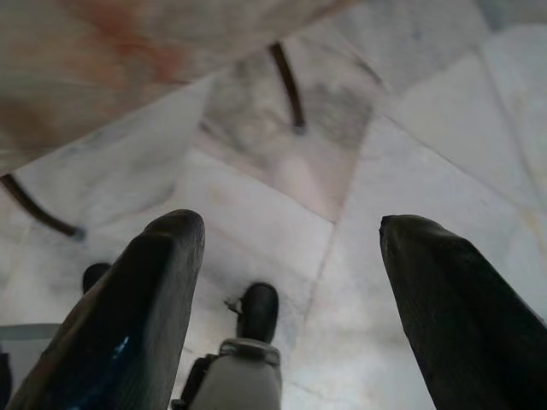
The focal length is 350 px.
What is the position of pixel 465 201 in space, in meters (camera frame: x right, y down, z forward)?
(0.381, -0.002, 0.675)

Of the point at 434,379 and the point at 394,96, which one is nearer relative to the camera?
the point at 434,379

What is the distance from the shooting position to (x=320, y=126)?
26.59 inches

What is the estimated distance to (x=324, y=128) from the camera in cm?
67.5

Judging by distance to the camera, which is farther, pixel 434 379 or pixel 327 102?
pixel 327 102

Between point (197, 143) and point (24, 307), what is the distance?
1.485ft

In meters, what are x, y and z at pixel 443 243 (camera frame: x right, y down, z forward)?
(0.038, 0.009, 0.075)

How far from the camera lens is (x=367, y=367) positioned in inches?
25.33

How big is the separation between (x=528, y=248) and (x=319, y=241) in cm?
41.5

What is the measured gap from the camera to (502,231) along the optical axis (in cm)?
67.4

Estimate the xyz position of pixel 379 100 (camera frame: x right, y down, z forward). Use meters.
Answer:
(0.214, -0.201, 0.680)

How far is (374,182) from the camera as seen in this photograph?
0.671 m

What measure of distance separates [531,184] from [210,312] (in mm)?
675

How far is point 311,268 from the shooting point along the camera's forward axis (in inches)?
25.77

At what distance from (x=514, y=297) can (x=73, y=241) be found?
739 mm

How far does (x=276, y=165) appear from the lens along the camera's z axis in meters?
0.671

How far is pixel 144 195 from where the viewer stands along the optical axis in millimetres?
670

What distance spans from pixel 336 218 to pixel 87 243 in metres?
0.480

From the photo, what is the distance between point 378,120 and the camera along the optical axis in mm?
678

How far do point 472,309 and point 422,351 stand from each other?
22mm
